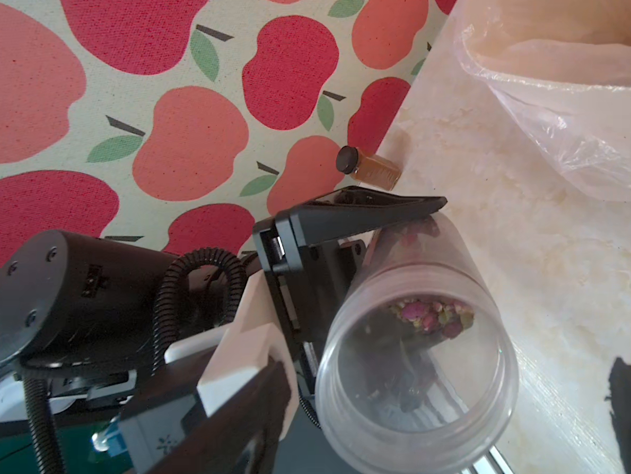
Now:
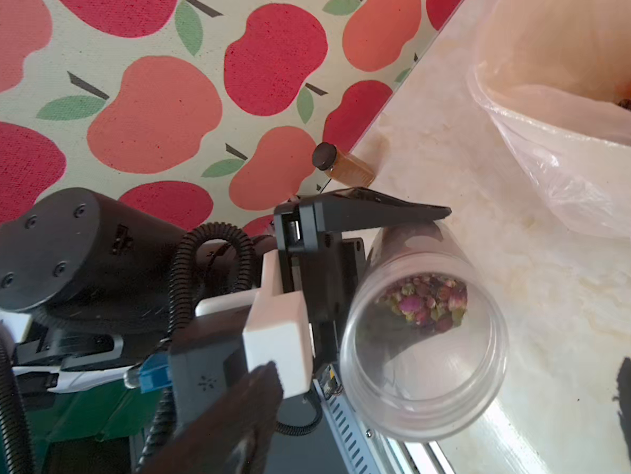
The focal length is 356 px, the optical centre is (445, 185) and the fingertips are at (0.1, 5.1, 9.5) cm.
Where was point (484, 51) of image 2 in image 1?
[469, 14]
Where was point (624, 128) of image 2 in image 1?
out of view
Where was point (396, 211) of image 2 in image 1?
[381, 211]
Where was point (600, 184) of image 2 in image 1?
[616, 140]
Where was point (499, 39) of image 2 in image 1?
out of view
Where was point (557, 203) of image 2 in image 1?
[568, 169]
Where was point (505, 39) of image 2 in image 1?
out of view
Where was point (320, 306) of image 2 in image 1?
[316, 323]
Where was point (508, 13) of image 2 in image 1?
out of view
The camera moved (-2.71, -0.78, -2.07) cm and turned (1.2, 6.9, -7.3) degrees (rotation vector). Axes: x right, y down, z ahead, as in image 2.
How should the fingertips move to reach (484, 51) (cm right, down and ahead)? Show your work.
Same point in image 1: (469, 14)
Lens distortion: small
With the camera's turn undone = (469, 14) rotated by (-1.2, -6.9, 7.3) degrees = (447, 25)
Shift in x = 447 - 484 = -37 px
Pixels from centre = 447 - 445 = 2 px
Depth = (focal length · move right - pixels from centre · move ahead) / shift = (356 · (-2.71) - 2 · (-2.07)) / (-37) = (-964.76 - (-4.14)) / (-37) = -960.62 / (-37) = 26.0 cm
Right of the camera ≈ 2.8 cm
Down from the camera ≈ -9.1 cm
Offset = (right, down, depth) - fingertips = (2.8, -9.1, 26.0) - (0.1, 5.1, 9.5) = (2.7, -14.2, 16.5) cm
Would closing now pinch that exact spot? no
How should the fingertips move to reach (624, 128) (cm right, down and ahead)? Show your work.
Same point in image 1: out of view, so can't triangulate
Depth by eye ≈ 19.6 cm
Right of the camera ≈ 9.8 cm
Down from the camera ≈ -2.9 cm
Offset = (right, down, depth) - fingertips = (9.8, -2.9, 19.6) - (0.1, 5.1, 9.5) = (9.7, -8.0, 10.1) cm
Would closing now pinch that exact spot? no
